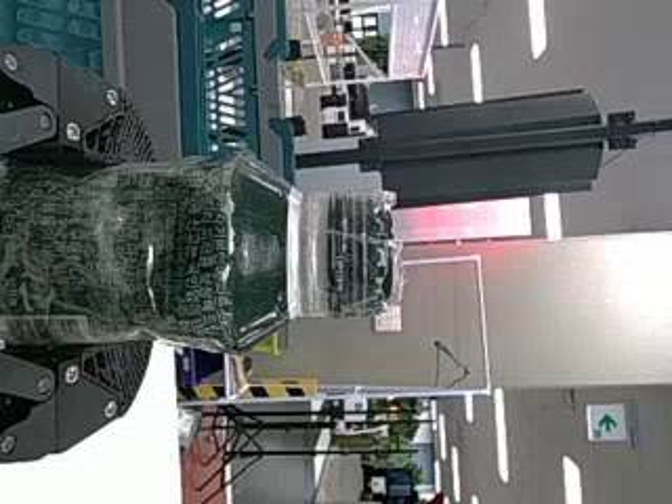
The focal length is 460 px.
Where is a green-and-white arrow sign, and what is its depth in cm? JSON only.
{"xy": [607, 425], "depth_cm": 285.4}
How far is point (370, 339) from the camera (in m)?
2.208
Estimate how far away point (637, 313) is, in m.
2.031
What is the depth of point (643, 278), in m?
2.036
